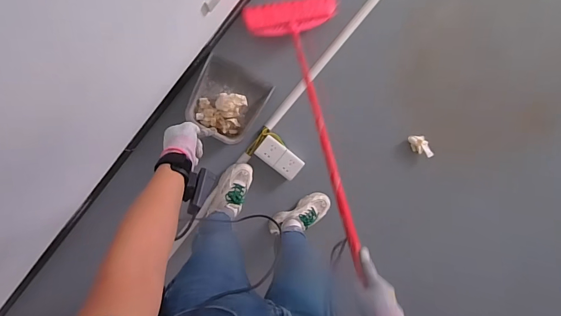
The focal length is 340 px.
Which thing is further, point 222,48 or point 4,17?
point 222,48

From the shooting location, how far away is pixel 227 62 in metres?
1.214

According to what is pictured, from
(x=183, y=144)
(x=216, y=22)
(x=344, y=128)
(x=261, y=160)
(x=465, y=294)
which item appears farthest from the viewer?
(x=465, y=294)

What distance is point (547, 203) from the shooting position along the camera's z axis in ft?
5.232

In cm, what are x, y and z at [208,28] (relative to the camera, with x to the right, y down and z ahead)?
(-23.4, -42.2, 110.6)

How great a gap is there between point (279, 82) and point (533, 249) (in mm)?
1445

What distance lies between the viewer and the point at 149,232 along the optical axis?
37.1 cm

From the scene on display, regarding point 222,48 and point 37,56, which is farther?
point 222,48

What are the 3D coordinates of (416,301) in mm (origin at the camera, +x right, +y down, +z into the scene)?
(758, 799, 1888)

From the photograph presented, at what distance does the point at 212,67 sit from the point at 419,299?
1642mm

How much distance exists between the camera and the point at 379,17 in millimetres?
1277

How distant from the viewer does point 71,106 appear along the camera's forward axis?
81.6 centimetres

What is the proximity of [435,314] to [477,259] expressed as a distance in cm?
38.0

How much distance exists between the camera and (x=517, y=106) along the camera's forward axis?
5.161ft

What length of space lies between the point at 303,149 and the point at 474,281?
1249 mm

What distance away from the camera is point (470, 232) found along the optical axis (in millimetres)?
1778

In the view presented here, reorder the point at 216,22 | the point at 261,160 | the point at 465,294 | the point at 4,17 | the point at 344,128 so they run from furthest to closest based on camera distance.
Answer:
1. the point at 465,294
2. the point at 344,128
3. the point at 261,160
4. the point at 216,22
5. the point at 4,17

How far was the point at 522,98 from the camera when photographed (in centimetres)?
154.7

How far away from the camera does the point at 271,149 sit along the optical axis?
1248 mm

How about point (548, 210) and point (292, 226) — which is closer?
point (292, 226)

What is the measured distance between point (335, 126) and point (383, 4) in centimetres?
50.1

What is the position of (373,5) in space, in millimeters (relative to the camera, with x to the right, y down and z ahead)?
(337, -553, 1232)

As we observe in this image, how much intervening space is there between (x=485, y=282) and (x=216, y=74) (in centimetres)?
168.1
